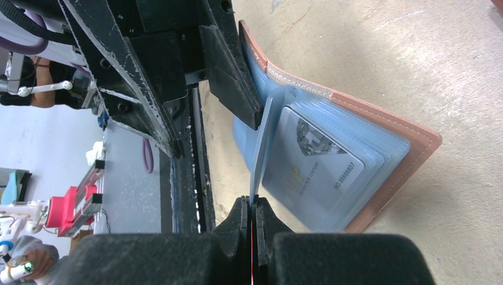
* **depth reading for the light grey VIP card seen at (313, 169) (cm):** 15
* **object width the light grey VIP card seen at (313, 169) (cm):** 5
